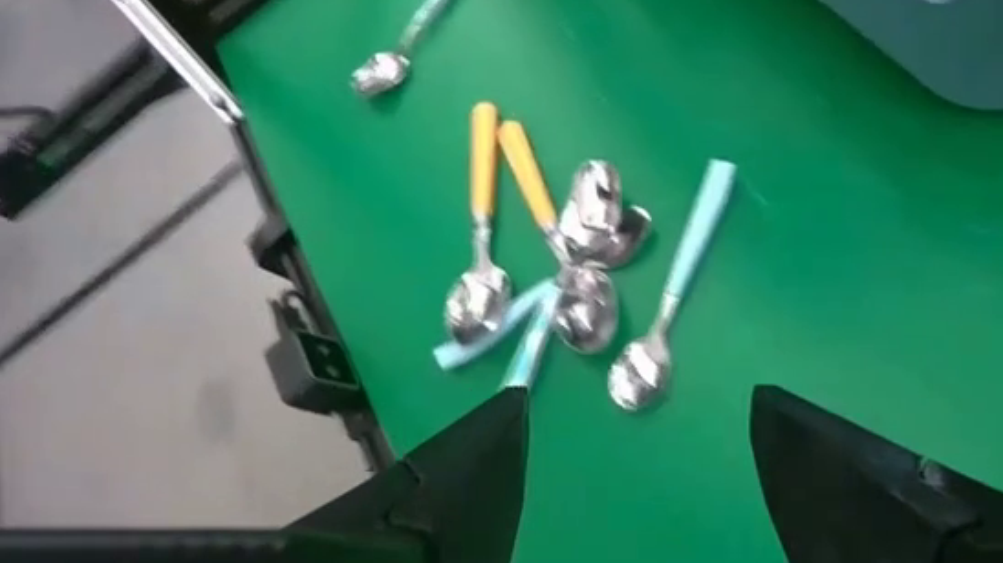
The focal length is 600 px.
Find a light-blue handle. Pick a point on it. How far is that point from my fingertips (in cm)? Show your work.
Where the fingertips would meet: pixel (638, 408), depth ≈ 10.9 cm
Light-blue handle: pixel (718, 176), depth ≈ 35.1 cm
Forward = object depth - fingertip depth = 35.1 - 10.9 = 24.2 cm
Right of the fingertips ≈ 7.1 cm
Down from the fingertips ≈ -9.6 cm
Total distance = √(forward² + right² + down²) = √(24.2² + 7.1² + (-9.6)²) = 27.0 cm
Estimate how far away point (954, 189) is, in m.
0.313
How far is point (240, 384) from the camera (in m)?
1.519
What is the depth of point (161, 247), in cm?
183.3
